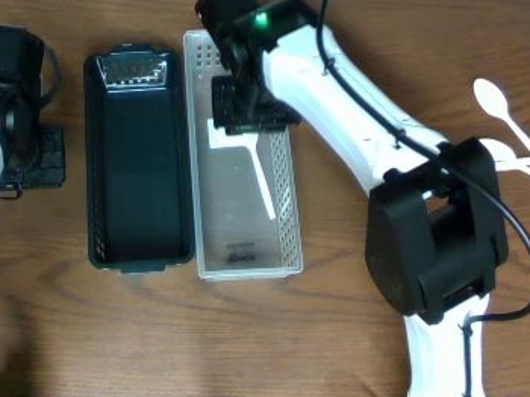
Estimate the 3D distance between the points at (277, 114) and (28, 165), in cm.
29.4
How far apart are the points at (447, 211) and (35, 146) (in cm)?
38.7
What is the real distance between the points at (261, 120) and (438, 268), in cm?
32.0
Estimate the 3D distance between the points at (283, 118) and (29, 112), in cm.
31.8
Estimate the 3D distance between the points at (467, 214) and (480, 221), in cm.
2.6
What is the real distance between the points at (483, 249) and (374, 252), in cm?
8.0
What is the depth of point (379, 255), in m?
0.543
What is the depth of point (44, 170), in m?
0.731
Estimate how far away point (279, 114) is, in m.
0.802
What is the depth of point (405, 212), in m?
0.489
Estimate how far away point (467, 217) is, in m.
0.539
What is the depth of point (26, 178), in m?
0.727
